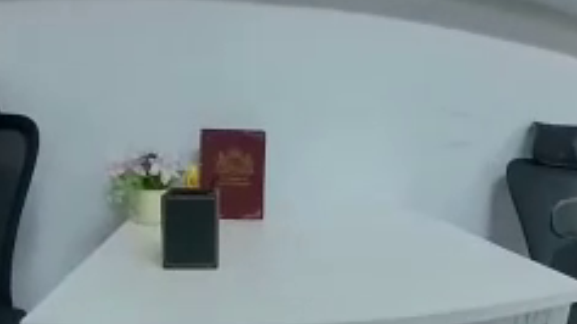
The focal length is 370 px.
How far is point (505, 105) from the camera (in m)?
1.12
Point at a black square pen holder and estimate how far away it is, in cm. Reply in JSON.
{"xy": [188, 213], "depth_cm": 54.7}
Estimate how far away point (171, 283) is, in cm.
49.8
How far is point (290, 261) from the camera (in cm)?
61.4
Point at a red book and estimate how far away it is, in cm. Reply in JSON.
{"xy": [232, 157], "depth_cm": 88.1}
